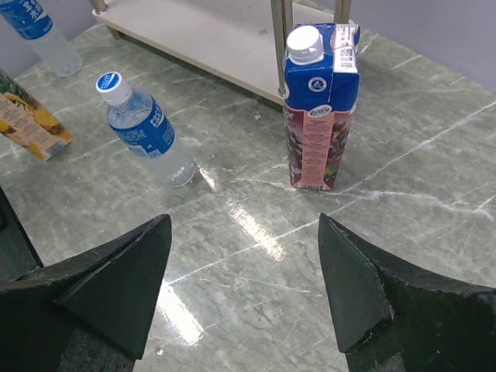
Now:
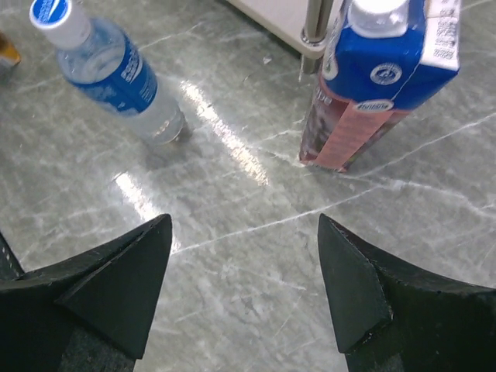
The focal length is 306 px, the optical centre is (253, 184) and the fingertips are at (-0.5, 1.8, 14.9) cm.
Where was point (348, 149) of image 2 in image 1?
[320, 158]
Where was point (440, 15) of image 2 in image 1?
[341, 46]
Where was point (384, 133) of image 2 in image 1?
[340, 138]
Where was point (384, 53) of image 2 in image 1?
[311, 70]
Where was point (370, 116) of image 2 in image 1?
[321, 120]
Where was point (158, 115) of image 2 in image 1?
[176, 158]
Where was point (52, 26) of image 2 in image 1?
[108, 90]
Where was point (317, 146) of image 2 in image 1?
[298, 163]
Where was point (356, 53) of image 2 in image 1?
[295, 73]
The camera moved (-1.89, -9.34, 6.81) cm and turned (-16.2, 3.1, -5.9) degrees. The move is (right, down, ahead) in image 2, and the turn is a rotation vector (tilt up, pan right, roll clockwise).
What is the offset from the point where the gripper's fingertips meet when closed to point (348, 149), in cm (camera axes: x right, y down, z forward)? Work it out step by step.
Same point in image 1: (320, 158)
Lens distortion: small
With the camera's turn undone = (320, 158) rotated by (16.2, -3.1, 5.9) degrees = (314, 74)
Shift in y = 74 - 149 = -75 px
Pixels from centre = 74 - 184 = -110 px
Depth = (focal length · move down - pixels from centre · move ahead) / shift = (306 · (-9.34) - (-110) · 6.81) / (-75) = (-2858.04 - (-749.1)) / (-75) = -2108.94 / (-75) = 28.1 cm
Right of the camera = (x - centre x) · depth / focal length = (348 - 253) · 28.1 / 306 = 8.7 cm
Down from the camera = (y - centre y) · depth / focal length = (149 - 184) · 28.1 / 306 = -3.2 cm
From the fingertips = (right, down, depth) - fingertips = (8.7, -3.2, 28.1) - (-0.5, 1.8, 14.9) = (9.2, -5.0, 13.2) cm
Between the fingers? no
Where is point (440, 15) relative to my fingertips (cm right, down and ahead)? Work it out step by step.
Same point in image 1: (341, 46)
Lens distortion: small
With the camera's turn undone = (341, 46) rotated by (16.2, -3.1, 5.9) degrees = (359, -61)
Shift in x = 359 - 440 = -81 px
Pixels from centre = 359 - 253 = 106 px
Depth = (focal length · move right - pixels from centre · move ahead) / shift = (306 · (-1.89) - 106 · 6.81) / (-81) = (-578.34 - 721.86) / (-81) = -1300.2 / (-81) = 16.1 cm
Right of the camera ≈ 10.0 cm
Down from the camera ≈ -9.1 cm
From the fingertips = (right, down, depth) - fingertips = (10.0, -9.1, 16.1) - (-0.5, 1.8, 14.9) = (10.5, -10.9, 1.2) cm
Between the fingers? no
